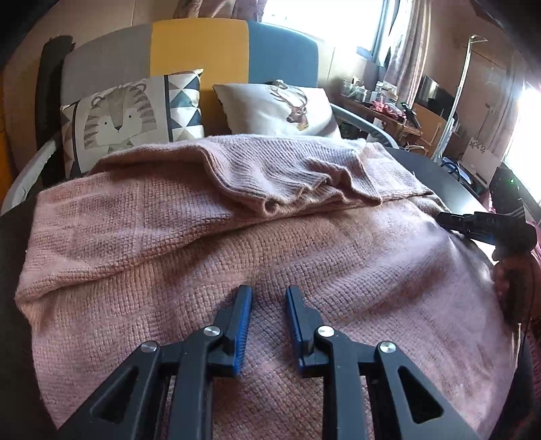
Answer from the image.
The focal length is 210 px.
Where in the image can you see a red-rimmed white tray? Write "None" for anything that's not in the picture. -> None
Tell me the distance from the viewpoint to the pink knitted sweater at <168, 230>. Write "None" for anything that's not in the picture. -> 123 millimeters
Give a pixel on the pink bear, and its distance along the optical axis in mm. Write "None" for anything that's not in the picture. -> None
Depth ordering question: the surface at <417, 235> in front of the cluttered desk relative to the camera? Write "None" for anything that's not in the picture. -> Yes
